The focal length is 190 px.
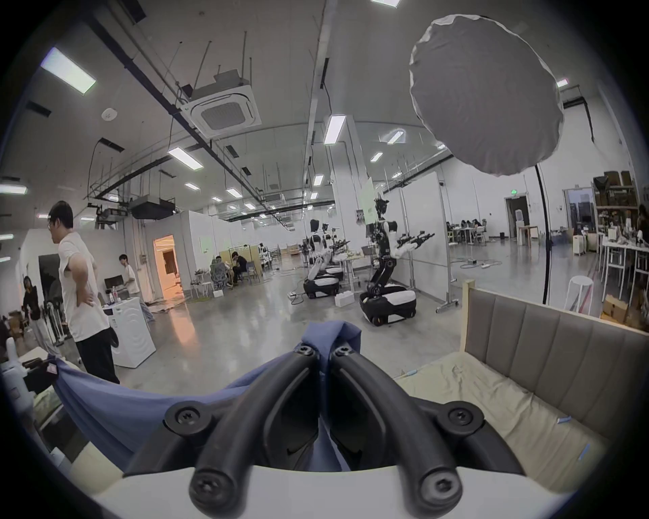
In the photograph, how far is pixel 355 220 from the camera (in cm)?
576.5

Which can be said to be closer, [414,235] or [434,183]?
[434,183]

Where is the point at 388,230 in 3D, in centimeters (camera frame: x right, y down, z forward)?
(72.8, -33.7, 207.9)

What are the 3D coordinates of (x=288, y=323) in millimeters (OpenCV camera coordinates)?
(-542, 962, 2770)

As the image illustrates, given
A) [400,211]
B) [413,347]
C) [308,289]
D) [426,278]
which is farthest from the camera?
[308,289]

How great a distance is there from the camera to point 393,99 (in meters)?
4.169

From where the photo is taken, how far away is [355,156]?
18.240ft

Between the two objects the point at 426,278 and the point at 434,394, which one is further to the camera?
the point at 426,278

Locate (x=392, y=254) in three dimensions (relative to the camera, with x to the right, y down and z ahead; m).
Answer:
(0.793, -0.060, 2.137)

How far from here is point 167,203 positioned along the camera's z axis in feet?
16.728

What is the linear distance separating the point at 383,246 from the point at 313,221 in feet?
6.383

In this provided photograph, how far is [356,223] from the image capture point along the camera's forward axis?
576.4cm

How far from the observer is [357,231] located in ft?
18.894

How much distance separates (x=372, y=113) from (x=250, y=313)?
6.779 m

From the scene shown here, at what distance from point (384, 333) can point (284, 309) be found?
2.053 m

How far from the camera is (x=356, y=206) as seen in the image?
5.740 m

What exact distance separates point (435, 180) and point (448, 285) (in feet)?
4.433

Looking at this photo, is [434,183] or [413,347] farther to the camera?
[434,183]

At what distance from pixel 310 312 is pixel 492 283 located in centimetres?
332.0

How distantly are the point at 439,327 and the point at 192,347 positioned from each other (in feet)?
10.617

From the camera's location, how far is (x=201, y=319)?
337.7 cm

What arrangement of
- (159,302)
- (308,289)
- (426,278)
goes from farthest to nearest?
(159,302) → (308,289) → (426,278)

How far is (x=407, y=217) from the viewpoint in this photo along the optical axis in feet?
9.612
